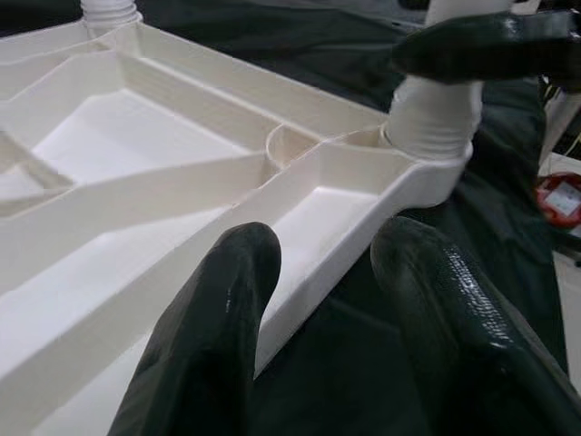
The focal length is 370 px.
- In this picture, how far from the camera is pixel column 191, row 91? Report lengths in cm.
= 25.5
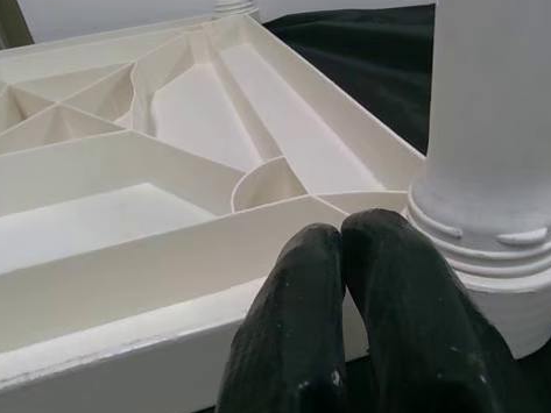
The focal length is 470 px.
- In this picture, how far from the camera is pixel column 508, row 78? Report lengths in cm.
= 9.6
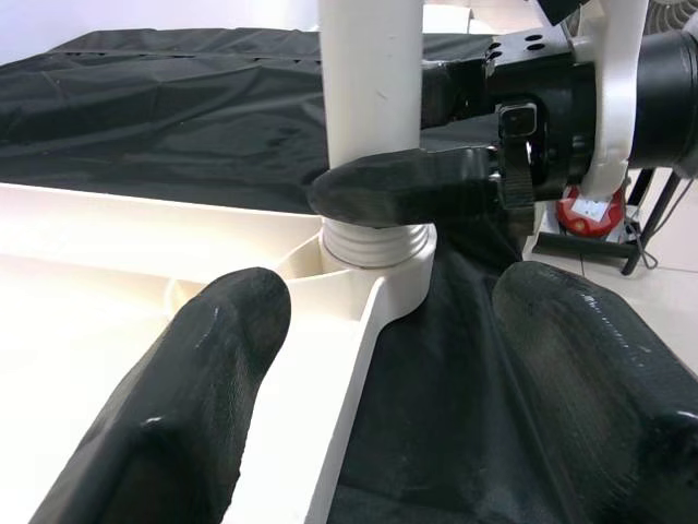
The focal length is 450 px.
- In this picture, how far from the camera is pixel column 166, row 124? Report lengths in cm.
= 32.0
